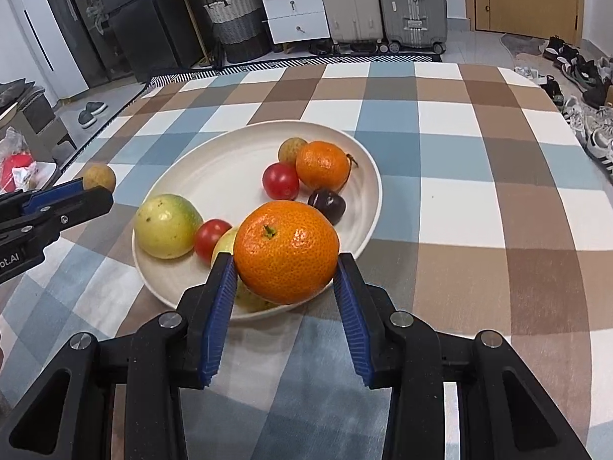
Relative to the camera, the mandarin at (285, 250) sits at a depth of 12 cm.
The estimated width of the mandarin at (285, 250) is 4 cm.
